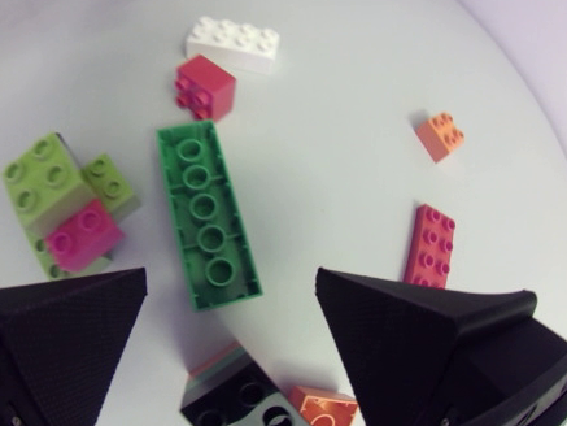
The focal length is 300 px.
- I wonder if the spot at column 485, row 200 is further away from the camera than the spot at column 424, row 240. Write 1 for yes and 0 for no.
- 1
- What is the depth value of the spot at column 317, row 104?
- 20.1 centimeters.
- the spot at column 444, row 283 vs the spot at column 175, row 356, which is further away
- The spot at column 444, row 283.
